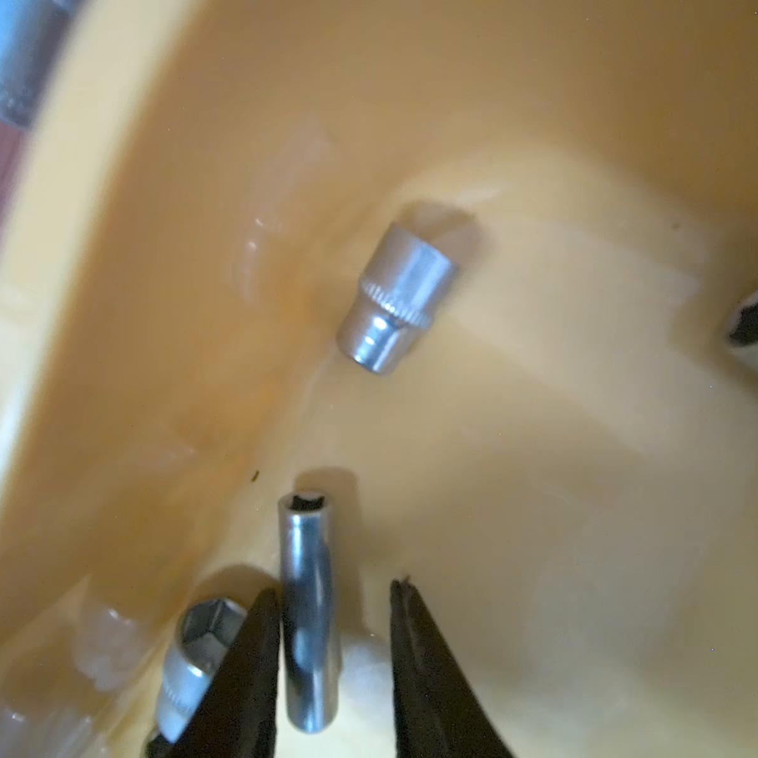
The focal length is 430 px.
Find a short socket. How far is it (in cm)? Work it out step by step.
Location: (409, 275)
Endpoints: (359, 283), (431, 324)
Apparent span = √((431 - 359)² + (324 - 283)²) = 83 px
Physical span ≈ 1.5 cm
Depth = focal length × physical span / apparent span = 430 × 1.5 / 83 = 7.8 cm
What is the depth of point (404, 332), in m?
0.079
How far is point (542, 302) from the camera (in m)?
0.082
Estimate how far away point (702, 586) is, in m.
0.086
